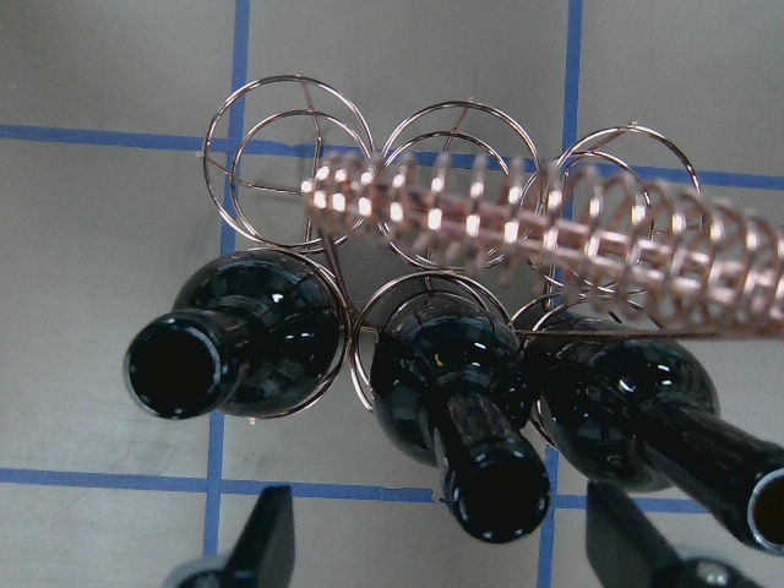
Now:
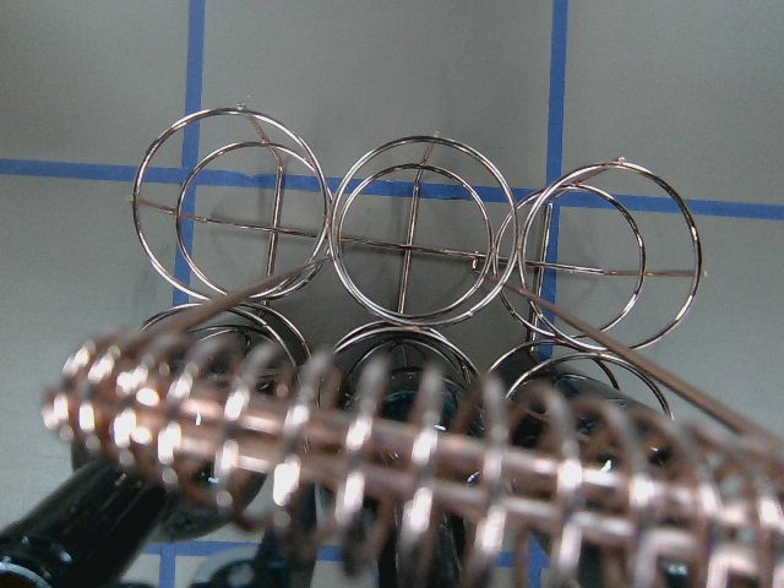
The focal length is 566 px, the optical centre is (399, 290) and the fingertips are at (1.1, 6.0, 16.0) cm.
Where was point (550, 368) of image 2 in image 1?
[565, 314]
